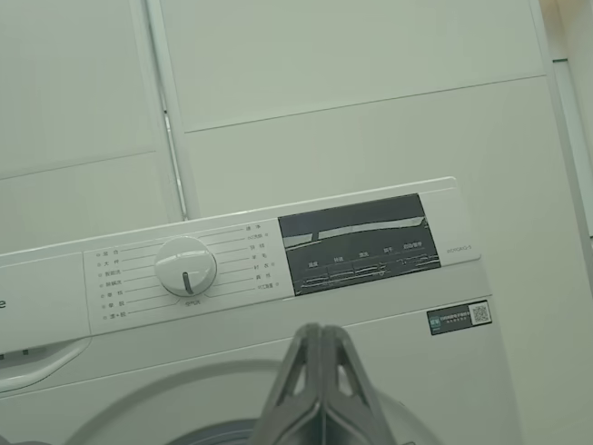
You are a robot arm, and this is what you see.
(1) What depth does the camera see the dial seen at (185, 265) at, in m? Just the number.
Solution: 0.362
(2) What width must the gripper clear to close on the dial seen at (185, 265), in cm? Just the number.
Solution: 5.2
